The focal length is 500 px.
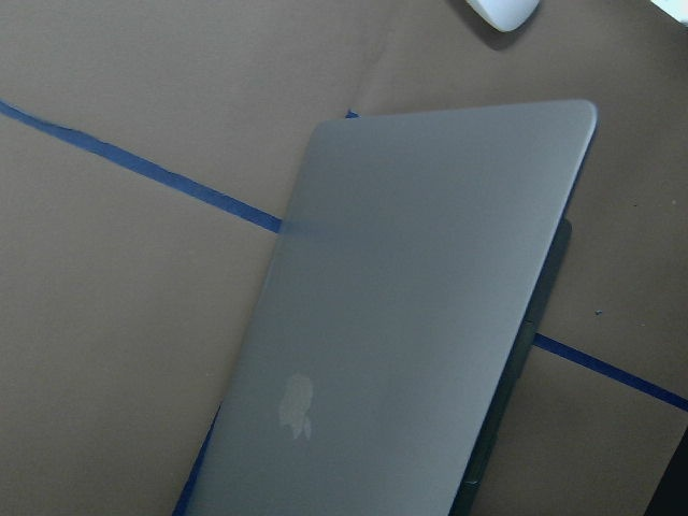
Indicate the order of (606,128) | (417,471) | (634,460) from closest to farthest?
1. (417,471)
2. (606,128)
3. (634,460)

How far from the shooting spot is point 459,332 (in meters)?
0.172

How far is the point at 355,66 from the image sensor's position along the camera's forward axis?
1.092ft

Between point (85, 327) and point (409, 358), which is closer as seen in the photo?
point (409, 358)

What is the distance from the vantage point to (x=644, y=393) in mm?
431

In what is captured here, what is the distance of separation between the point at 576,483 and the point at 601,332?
13.1cm

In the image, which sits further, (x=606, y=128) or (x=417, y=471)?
(x=606, y=128)

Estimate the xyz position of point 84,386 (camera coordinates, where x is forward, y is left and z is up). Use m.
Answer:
(0.318, 0.166, -0.080)

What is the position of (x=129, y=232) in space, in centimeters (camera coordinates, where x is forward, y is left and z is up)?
(31.2, 13.4, 1.8)

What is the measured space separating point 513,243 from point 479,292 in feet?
0.065

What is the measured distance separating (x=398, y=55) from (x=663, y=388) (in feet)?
1.191

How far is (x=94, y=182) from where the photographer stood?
0.303 m

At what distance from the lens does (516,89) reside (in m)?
0.363

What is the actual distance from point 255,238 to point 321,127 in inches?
3.31

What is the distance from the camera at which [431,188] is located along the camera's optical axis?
0.207m

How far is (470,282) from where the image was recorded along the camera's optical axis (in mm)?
174

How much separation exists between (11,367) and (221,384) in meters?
0.127

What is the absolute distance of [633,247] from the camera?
0.409 m

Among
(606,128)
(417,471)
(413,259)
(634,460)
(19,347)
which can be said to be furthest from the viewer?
(634,460)

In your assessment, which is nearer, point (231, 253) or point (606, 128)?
point (231, 253)

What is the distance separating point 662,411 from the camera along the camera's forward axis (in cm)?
43.9

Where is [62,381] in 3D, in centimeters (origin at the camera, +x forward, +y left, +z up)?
(31.4, 17.7, -7.6)

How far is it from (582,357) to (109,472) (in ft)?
1.192
